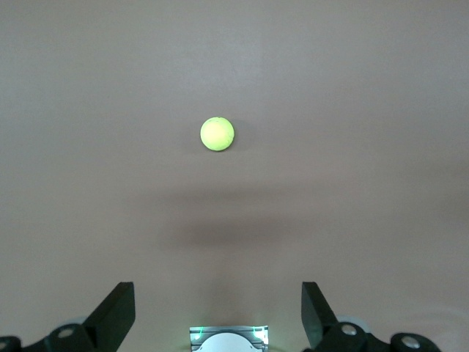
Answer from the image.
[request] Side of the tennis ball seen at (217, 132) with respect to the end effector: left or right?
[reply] left
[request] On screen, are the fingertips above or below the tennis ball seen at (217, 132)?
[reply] below
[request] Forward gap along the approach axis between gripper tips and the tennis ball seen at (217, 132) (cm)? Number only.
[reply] 38.6
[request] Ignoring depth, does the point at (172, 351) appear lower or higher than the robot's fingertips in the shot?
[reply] lower
